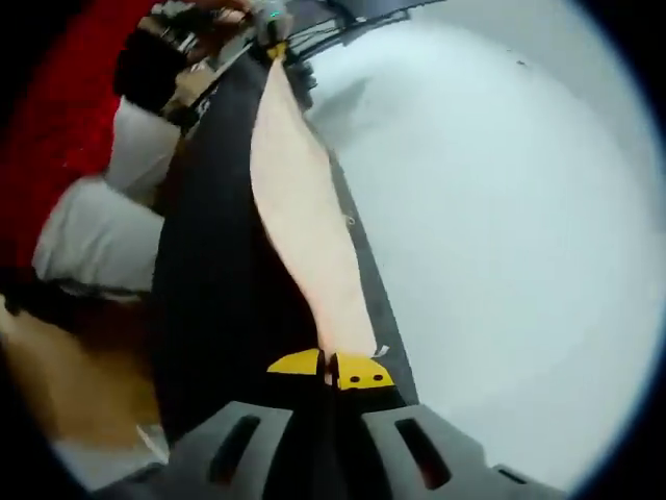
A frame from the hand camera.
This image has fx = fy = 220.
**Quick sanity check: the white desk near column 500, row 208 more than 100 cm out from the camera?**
nope

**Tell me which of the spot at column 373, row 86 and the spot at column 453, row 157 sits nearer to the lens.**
spot at column 453, row 157

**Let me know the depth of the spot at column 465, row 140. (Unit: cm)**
74

